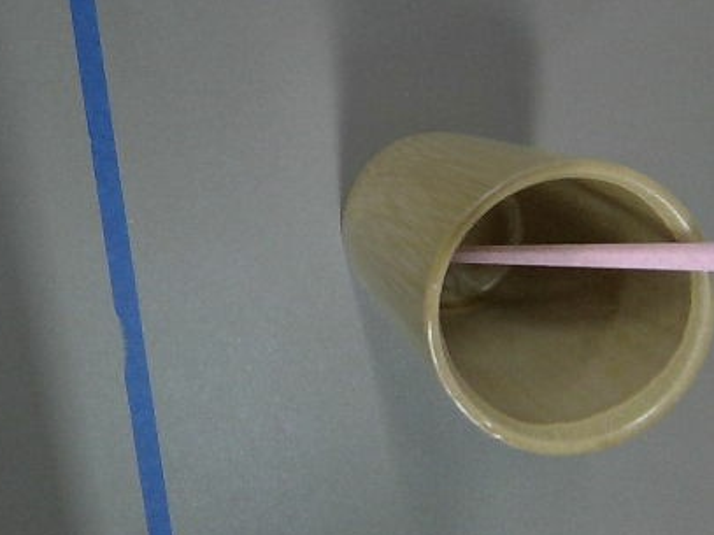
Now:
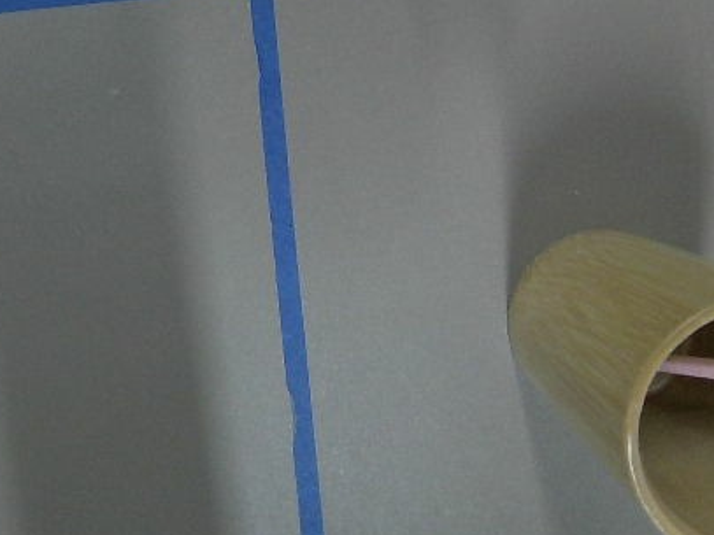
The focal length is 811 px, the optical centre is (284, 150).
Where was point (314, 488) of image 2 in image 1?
[150, 414]
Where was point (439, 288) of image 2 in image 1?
[271, 199]
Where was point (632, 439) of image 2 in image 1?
[432, 323]
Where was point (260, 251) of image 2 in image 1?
[79, 169]
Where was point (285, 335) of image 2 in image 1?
[110, 257]
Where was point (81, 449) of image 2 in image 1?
out of view
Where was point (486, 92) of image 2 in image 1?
out of view
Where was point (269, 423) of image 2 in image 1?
[98, 350]
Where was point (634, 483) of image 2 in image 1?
[435, 366]
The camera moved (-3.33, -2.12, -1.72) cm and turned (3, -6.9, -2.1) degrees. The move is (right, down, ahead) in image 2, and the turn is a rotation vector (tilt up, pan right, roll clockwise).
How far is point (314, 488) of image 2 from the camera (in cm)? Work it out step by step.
In image 1: (150, 414)
Lens distortion: small
Corrected for the turn = (150, 414) rotated by (-3, 6.9, 2.1) degrees = (237, 455)
Disparity in x = 237 - 314 = -77 px
Pixels from centre = 237 - 284 = -47 px
Depth = (focal length × move right - pixels from centre × move ahead) / disparity = (811 × (-3.33) - (-47) × (-1.72)) / (-77) = (-2700.63 - 80.84) / (-77) = -2781.47 / (-77) = 36.1 cm
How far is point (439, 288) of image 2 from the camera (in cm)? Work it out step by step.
In image 1: (271, 199)
Lens distortion: small
Corrected for the turn = (271, 199) rotated by (-3, 6.9, 2.1) degrees = (367, 243)
Disparity in x = 367 - 439 = -72 px
Pixels from centre = 367 - 284 = 83 px
Depth = (focal length × move right - pixels from centre × move ahead) / disparity = (811 × (-3.33) - 83 × (-1.72)) / (-72) = (-2700.63 - (-142.76)) / (-72) = -2557.87 / (-72) = 35.5 cm
